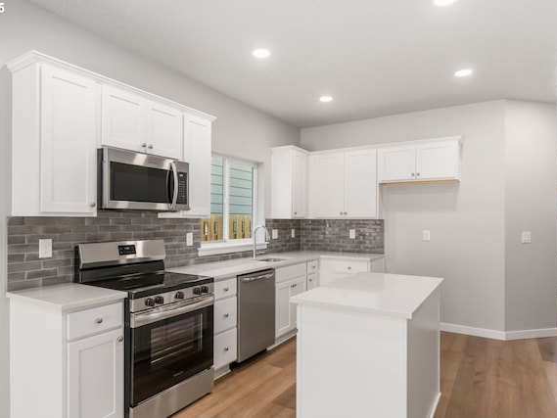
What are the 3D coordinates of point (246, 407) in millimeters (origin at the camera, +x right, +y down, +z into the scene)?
(-237, 1456, 2696)

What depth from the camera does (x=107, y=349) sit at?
85.4 inches

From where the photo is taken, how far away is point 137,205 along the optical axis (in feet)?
8.65

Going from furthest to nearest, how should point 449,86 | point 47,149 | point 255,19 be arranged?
point 449,86
point 255,19
point 47,149

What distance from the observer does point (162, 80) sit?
3.31 metres

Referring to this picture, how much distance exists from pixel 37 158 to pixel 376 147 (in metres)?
3.74

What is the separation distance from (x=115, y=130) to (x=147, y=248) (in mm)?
1001

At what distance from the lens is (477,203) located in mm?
4422

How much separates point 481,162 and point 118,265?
13.4ft

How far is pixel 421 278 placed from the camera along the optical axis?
2813 mm

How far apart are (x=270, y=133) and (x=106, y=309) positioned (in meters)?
3.34

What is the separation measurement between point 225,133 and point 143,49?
1.28 meters

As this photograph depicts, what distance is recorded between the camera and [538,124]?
4.38m

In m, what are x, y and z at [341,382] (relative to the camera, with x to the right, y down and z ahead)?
(0.35, 0.97, 2.07)

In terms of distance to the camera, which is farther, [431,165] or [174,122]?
[431,165]

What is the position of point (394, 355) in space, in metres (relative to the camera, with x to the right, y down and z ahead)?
(0.60, 0.76, 1.91)

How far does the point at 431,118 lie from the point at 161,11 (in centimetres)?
354

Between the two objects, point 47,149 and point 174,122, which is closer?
point 47,149

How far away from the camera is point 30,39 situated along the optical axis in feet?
7.77

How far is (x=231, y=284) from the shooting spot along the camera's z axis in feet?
10.6

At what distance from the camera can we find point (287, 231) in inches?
209

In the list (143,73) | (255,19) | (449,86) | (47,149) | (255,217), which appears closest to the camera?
(47,149)

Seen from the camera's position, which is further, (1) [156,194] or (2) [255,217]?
(2) [255,217]
